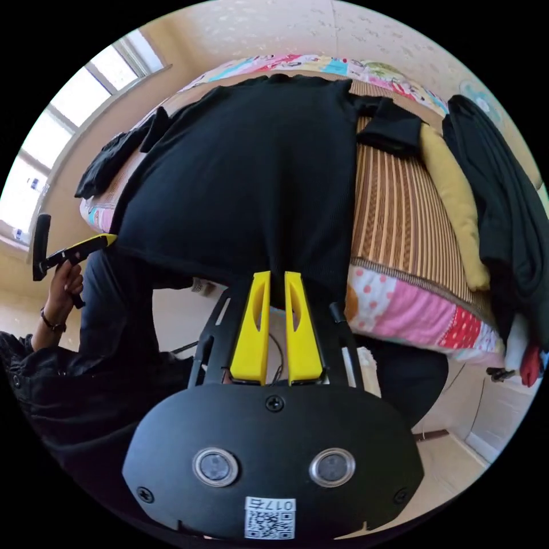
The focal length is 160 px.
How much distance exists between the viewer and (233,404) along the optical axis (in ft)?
0.143

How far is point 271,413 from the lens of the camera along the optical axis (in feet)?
0.135
